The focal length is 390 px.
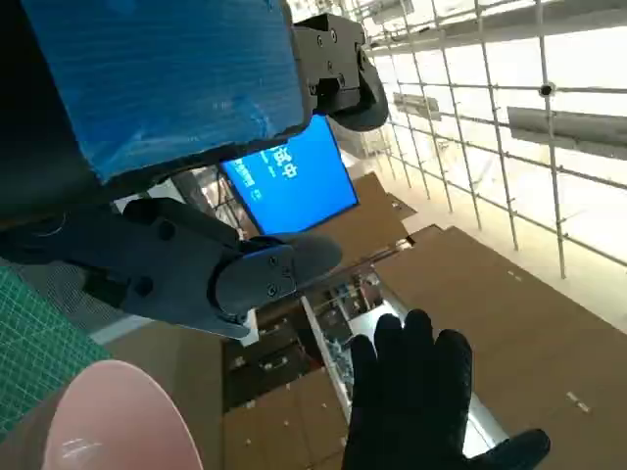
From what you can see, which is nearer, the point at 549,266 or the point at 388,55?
the point at 549,266

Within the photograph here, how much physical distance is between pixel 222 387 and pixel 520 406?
2.139 meters

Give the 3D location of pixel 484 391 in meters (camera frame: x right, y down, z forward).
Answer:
(0.974, 0.870, 2.158)

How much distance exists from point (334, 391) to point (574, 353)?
1.512 m

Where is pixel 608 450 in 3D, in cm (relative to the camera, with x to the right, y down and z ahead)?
(134.2, 96.7, 172.8)

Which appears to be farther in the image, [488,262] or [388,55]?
[388,55]

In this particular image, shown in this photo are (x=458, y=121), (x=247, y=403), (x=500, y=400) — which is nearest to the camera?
(x=500, y=400)

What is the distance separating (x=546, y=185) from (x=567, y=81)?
91.2 centimetres

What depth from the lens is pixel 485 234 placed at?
391.4 cm

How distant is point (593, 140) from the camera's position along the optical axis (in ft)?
8.768

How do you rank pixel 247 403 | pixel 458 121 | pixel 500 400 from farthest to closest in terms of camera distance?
1. pixel 458 121
2. pixel 247 403
3. pixel 500 400

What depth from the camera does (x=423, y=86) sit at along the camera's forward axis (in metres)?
4.273

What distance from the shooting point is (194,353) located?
2813 mm

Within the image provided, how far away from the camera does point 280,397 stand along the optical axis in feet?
9.160

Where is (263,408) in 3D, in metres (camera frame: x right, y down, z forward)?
(-0.354, 1.228, 2.742)

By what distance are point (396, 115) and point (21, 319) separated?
511.2cm

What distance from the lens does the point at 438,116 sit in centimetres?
427.4

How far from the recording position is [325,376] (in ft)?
9.399

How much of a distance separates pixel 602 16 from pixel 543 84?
0.642 m

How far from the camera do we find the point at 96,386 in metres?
0.299

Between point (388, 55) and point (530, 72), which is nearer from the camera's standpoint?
point (530, 72)

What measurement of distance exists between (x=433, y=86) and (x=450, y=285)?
234.4cm

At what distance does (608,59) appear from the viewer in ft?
7.713
